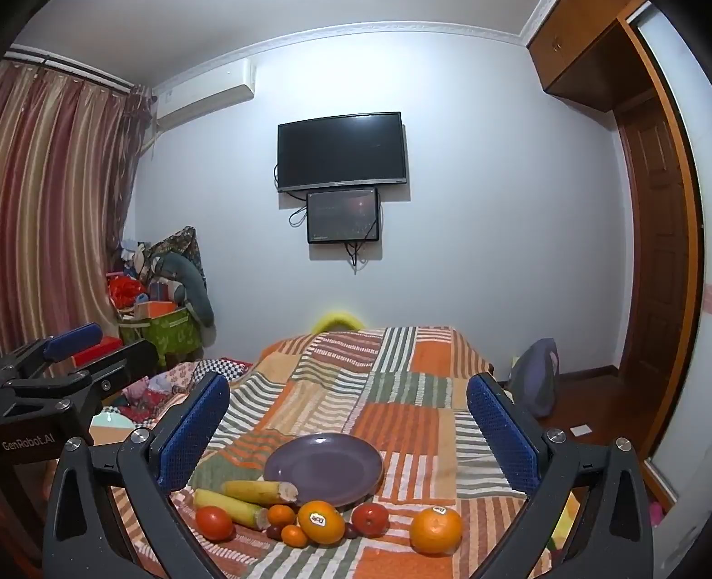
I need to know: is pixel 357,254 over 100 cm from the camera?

Yes

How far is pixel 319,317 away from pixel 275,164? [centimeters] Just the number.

96.1

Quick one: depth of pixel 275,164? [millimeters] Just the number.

1534

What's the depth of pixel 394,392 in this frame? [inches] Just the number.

25.2

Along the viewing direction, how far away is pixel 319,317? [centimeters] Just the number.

163.6

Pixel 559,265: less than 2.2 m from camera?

Yes

